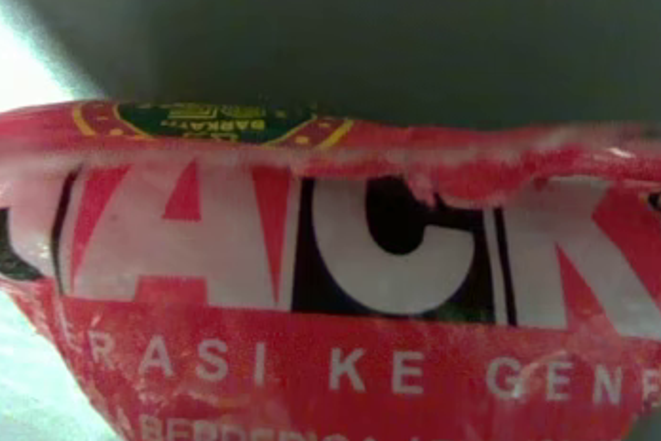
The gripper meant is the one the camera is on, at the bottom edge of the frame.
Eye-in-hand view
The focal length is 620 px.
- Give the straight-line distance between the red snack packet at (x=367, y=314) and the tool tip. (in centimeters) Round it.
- 4 cm.
